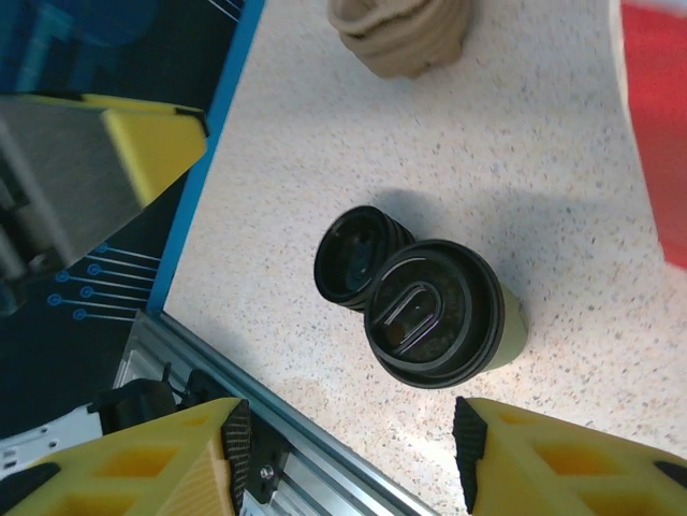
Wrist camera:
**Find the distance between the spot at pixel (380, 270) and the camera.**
264 millimeters

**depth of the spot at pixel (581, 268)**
301 millimeters

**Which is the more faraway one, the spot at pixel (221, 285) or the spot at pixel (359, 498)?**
the spot at pixel (221, 285)

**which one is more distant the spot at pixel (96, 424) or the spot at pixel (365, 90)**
the spot at pixel (365, 90)

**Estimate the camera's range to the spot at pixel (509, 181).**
348 millimeters

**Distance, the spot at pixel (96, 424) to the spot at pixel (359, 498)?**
246 millimeters

